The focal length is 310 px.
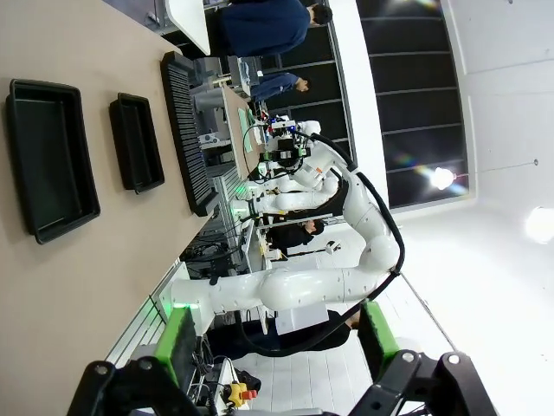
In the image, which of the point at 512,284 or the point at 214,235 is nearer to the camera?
the point at 214,235

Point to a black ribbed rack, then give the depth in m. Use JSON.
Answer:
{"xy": [186, 131], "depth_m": 0.874}

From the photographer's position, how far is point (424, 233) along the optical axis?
483.1 cm

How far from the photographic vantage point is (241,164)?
6.493 feet

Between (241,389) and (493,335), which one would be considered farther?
(493,335)

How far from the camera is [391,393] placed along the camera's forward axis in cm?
7.7

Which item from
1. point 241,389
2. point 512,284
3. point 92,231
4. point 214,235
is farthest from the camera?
point 512,284

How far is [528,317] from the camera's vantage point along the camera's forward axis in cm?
252.4

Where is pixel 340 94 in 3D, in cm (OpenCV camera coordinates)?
(110.9, -207.4, 515.1)

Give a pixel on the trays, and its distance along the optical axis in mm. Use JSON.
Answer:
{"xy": [52, 161], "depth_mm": 333}

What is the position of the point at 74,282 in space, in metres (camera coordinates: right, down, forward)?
(-0.270, 0.094, 0.349)

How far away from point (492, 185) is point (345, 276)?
5049 mm

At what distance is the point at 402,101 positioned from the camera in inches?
196.29

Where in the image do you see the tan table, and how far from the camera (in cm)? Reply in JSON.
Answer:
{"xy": [86, 286], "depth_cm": 37.2}

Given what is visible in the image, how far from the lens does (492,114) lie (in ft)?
13.32

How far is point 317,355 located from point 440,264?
2.24 m

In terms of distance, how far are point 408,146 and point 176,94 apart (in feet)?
16.96

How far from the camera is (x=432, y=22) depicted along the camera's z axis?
4.49 meters

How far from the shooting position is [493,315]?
2806 millimetres

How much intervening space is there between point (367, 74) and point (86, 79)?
5335mm
